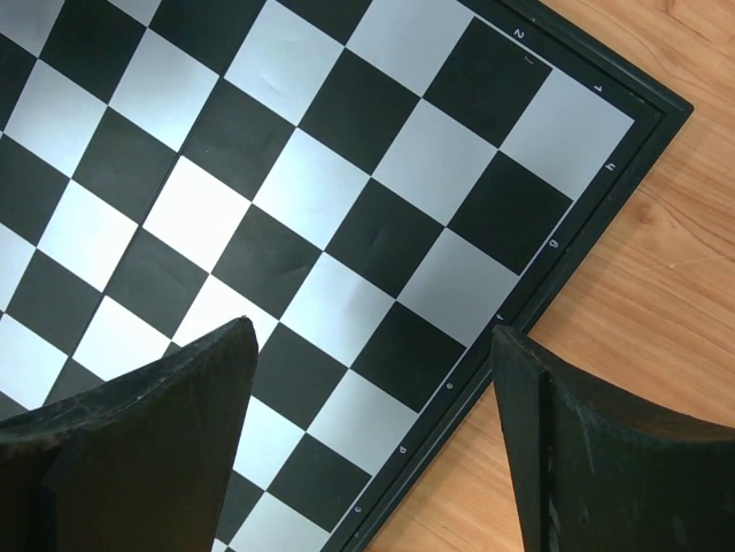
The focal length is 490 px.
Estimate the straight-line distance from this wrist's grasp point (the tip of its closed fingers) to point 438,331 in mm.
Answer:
58

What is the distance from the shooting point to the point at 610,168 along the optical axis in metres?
0.18

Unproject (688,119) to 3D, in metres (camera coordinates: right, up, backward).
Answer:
(0.130, 0.063, -0.191)

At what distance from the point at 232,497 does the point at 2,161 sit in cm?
17.8

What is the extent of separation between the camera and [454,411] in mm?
204

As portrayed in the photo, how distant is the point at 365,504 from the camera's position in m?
0.22

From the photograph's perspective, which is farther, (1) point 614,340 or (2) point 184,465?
(1) point 614,340

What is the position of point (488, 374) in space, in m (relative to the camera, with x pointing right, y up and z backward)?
(0.050, -0.040, -0.200)

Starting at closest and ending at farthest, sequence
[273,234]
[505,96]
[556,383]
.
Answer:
[556,383]
[505,96]
[273,234]

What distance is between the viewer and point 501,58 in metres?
0.18

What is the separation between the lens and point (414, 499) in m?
0.23

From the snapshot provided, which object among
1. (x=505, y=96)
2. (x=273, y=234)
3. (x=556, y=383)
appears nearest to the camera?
(x=556, y=383)

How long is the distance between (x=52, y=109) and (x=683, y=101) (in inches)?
9.86

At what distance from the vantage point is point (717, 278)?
19.8 cm

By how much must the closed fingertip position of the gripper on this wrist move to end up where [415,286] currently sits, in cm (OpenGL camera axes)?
(1.8, 1.3, -4.9)

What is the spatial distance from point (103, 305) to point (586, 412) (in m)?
0.21

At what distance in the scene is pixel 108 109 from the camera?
0.21m

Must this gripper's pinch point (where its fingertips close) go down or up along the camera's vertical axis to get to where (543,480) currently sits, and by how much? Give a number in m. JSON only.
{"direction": "down", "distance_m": 0.023}

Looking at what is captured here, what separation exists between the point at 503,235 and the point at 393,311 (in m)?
0.05

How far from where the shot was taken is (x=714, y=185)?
19.3cm

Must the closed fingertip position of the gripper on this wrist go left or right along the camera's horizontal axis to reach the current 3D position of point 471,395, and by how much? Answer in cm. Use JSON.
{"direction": "right", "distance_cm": 4.2}

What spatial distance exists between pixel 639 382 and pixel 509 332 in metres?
0.12

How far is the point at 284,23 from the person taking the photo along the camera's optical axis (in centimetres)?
19.1

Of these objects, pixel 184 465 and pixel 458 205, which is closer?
pixel 184 465

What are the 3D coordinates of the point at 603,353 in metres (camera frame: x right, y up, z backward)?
(0.103, -0.034, -0.210)

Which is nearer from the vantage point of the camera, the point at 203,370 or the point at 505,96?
the point at 203,370

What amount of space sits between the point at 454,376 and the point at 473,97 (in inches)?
4.36
